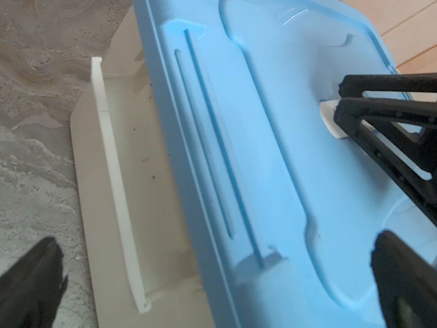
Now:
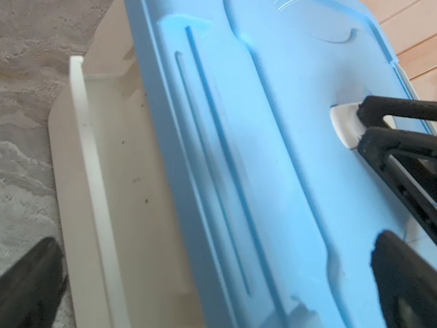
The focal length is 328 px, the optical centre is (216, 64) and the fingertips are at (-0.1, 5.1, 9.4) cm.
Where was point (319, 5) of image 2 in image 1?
[315, 13]
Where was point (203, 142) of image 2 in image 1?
[196, 119]
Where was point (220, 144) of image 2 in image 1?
[211, 122]
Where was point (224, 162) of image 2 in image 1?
[213, 135]
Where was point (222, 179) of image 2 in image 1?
[211, 148]
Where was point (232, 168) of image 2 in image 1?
[220, 140]
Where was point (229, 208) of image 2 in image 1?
[216, 170]
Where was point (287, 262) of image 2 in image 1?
[265, 217]
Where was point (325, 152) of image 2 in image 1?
[310, 137]
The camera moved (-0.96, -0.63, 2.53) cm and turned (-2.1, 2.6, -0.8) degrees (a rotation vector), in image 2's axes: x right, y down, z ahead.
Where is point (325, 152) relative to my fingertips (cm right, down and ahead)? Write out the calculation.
Same point in image 1: (310, 137)
Lens distortion: small
Corrected for the turn = (310, 137) rotated by (2.1, -2.6, 0.8) degrees = (293, 125)
Parallax in x = 293 - 325 = -32 px
Pixels from centre = 293 - 216 = 77 px
Depth = (focal length * move right - pixels from centre * move ahead) / parallax = (328 * (-0.96) - 77 * 2.53) / (-32) = (-314.88 - 194.81) / (-32) = -509.69 / (-32) = 15.9 cm
Right of the camera ~ 5.3 cm
Down from the camera ~ 4.0 cm
Offset = (right, down, depth) - fingertips = (5.3, 4.0, 15.9) - (-0.1, 5.1, 9.4) = (5.4, -1.1, 6.5) cm
Between the fingers? no
